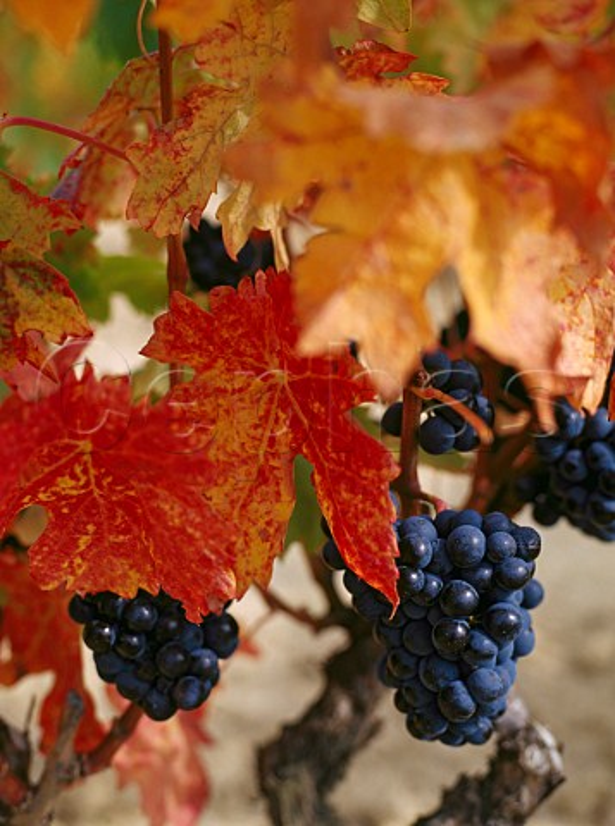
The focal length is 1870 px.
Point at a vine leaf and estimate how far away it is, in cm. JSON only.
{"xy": [281, 425], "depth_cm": 86.2}
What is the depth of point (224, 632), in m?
0.935
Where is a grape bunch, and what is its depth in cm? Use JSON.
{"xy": [453, 620], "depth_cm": 85.5}
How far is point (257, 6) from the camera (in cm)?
81.1
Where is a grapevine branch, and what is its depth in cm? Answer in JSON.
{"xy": [173, 240], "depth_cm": 90.4}
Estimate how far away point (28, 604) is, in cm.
110.9
